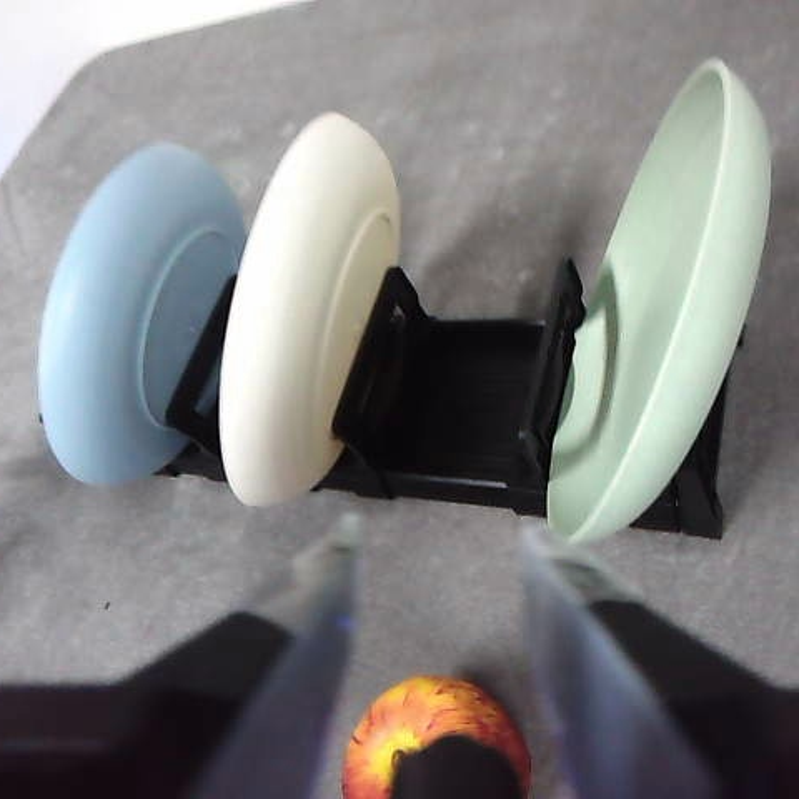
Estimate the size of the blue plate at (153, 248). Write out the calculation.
Physical span ≈ 18.0 cm
Edge pixels: (84, 481), (181, 149)
Span in the image = sqrt((181 - 84)^2 + (481 - 149)^2) = 346 px
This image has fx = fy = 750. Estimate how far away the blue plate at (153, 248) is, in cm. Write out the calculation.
Depth = focal length * physical span / span in the image = 750 * 18.0 / 346 = 39.0 cm
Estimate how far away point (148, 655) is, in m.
0.438
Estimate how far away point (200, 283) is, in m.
0.424
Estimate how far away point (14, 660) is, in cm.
48.0
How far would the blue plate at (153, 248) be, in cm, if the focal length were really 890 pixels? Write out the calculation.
Depth = focal length * physical span / span in the image = 890 * 18.0 / 346 = 46.3 cm
